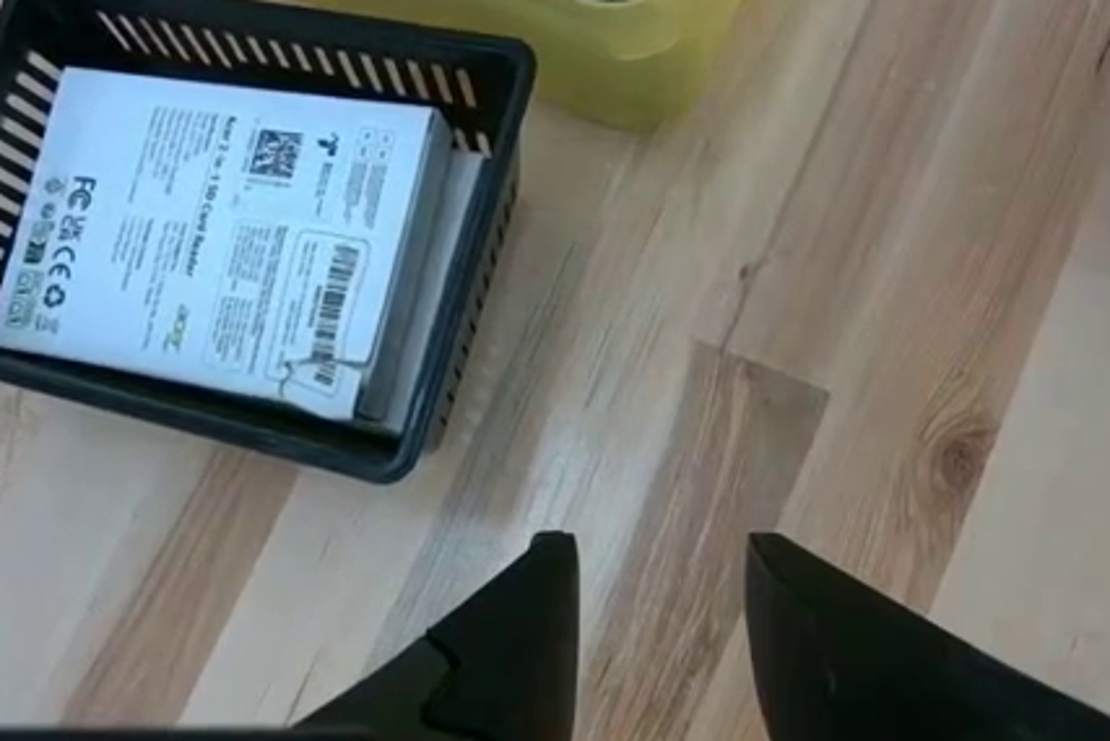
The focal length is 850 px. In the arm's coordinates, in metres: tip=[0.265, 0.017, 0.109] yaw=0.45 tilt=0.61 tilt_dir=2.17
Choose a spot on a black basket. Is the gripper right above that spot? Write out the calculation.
Black basket: at (79, 19)
Spot straight below the gripper: (679, 610)
Gap right in the picture ≈ -0.163 m
Gap up in the picture ≈ 0.163 m
Picture right, in the arm's axes = (cos(yaw), sin(yaw)) = (cos(0.45), sin(0.45)) = (0.900, 0.435)
Picture up, in the arm's axes = (-sin(yaw), cos(yaw)) = (-0.435, 0.900)
Move = gap right × picture right + gap up × picture up = -0.163 × (0.900, 0.435) + 0.163 × (-0.435, 0.900) = (-0.218, 0.076) m
New position = tip + move = (0.265, 0.017) + (-0.218, 0.076) = (0.047, 0.093) m
Distance to move = √((-0.218)² + 0.076²) = 0.231 m
Lined up (within 0.02 m)? 0.231 ≥ 0.02, so no
